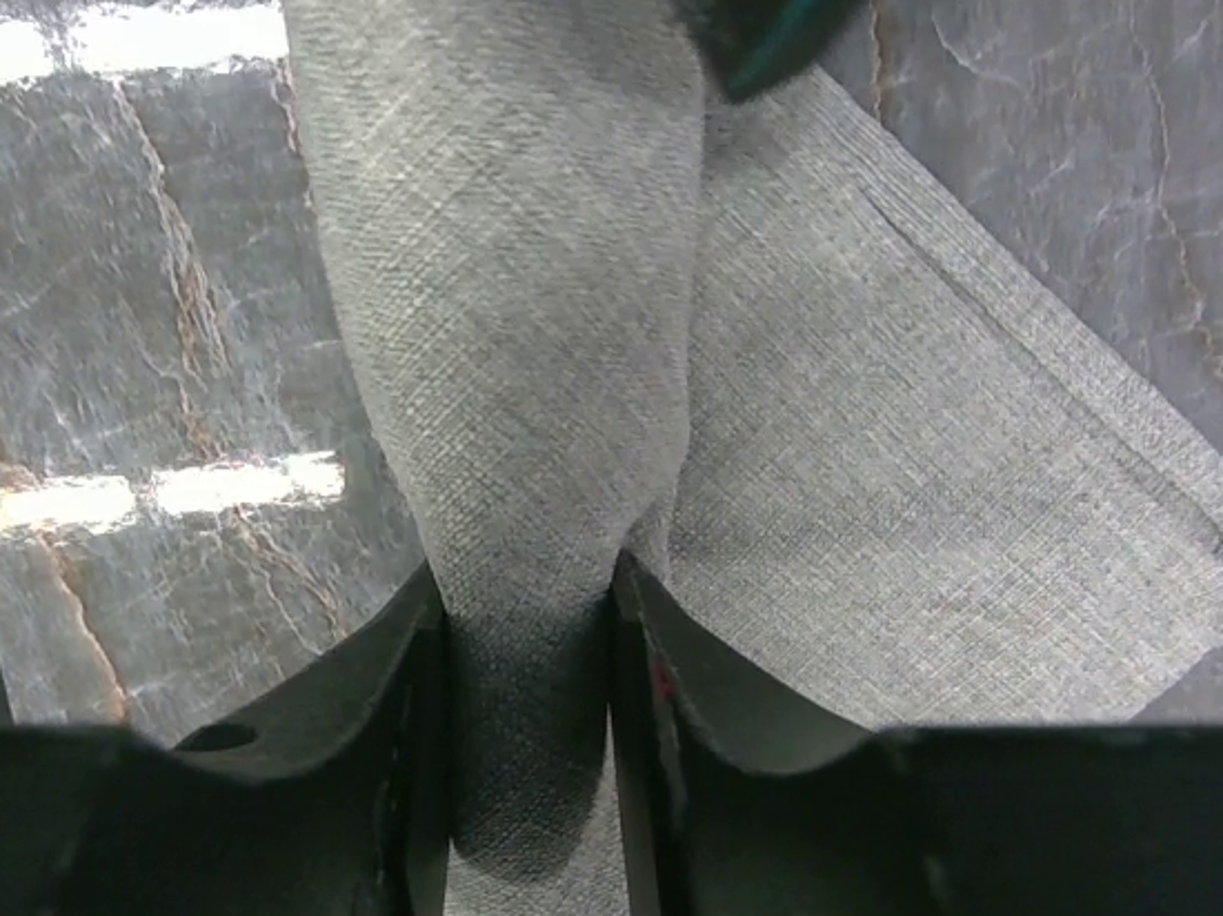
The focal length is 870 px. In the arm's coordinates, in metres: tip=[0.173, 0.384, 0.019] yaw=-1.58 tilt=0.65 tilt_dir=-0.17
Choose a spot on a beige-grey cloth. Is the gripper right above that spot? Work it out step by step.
Beige-grey cloth: pixel (654, 321)
Spot straight below the gripper: (533, 572)
Error right in the picture ≈ 0.015 m
Error up in the picture ≈ 0.044 m
Picture right, in the arm's axes = (cos(yaw), sin(yaw)) = (cos(-1.58), sin(-1.58)) = (-0.009, -1.000)
Picture up, in the arm's axes = (-sin(yaw), cos(yaw)) = (1.000, -0.009)
Move = error right × picture right + error up × picture up = 0.015 × (-0.009, -1.000) + 0.044 × (1.000, -0.009) = (0.044, -0.015) m
Target = tip + move = (0.173, 0.384) + (0.044, -0.015) = (0.217, 0.369) m
Length of the move = √(0.044² + (-0.015)²) = 0.046 m
Lined up (within 0.02 m)? 0.046 ≥ 0.02, so no
